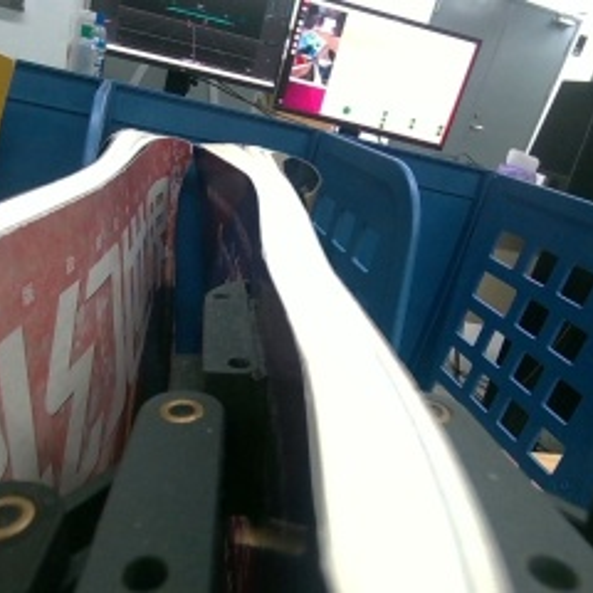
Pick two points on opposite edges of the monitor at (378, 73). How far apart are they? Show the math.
True span ≈ 60.7 cm
Endpoints: (288, 49), (460, 95)
Apparent span = √((460 - 288)² + (95 - 49)²) = 178 px
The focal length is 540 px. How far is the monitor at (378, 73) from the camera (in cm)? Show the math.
Depth = focal length · true span / apparent span = 540 · 60.7 / 178 = 184.1 cm
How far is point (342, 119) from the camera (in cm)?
178.3
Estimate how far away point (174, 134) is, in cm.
19.8
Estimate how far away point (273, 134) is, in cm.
20.7
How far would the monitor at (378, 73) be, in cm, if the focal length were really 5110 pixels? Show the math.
Depth = focal length · true span / apparent span = 5110 · 60.7 / 178 = 1742.6 cm
